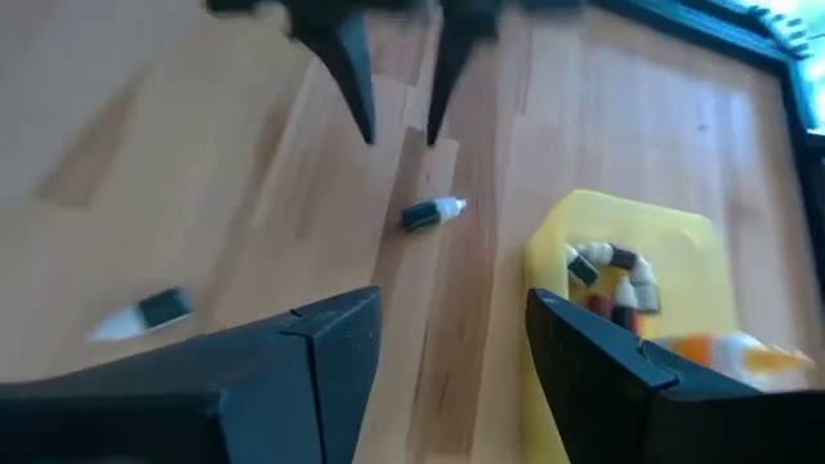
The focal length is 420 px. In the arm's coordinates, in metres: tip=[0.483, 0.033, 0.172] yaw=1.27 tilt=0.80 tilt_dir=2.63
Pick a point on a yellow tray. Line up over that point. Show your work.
Yellow tray: at (668, 233)
Going straight down, the gripper lands at: (378, 370)
Offset right in the picture ≈ 0.214 m
Offset up in the picture ≈ 0.102 m
Picture right, in the arm's axes = (cos(yaw), sin(yaw)) = (cos(1.27), sin(1.27)) = (0.296, 0.955)
Picture up, in the arm's axes = (-sin(yaw), cos(yaw)) = (-0.955, 0.296)
Move = offset right × picture right + offset up × picture up = 0.214 × (0.296, 0.955) + 0.102 × (-0.955, 0.296) = (-0.034, 0.235) m
Target = tip + move = (0.483, 0.033) + (-0.034, 0.235) = (0.449, 0.268) m
Distance to move = √((-0.034)² + 0.235²) = 0.237 m
Lined up already (within 0.02 m)? 0.237 ≥ 0.02, so no
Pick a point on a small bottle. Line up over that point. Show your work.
Small bottle: at (431, 213)
Going straight down, the gripper lands at: (378, 370)
Offset right in the picture ≈ 0.029 m
Offset up in the picture ≈ 0.104 m
Picture right, in the arm's axes = (cos(yaw), sin(yaw)) = (cos(1.27), sin(1.27)) = (0.296, 0.955)
Picture up, in the arm's axes = (-sin(yaw), cos(yaw)) = (-0.955, 0.296)
Move = offset right × picture right + offset up × picture up = 0.029 × (0.296, 0.955) + 0.104 × (-0.955, 0.296) = (-0.091, 0.058) m
Target = tip + move = (0.483, 0.033) + (-0.091, 0.058) = (0.392, 0.091) m
Distance to move = √((-0.091)² + 0.058²) = 0.108 m
Lined up already (within 0.02 m)? 0.108 ≥ 0.02, so no
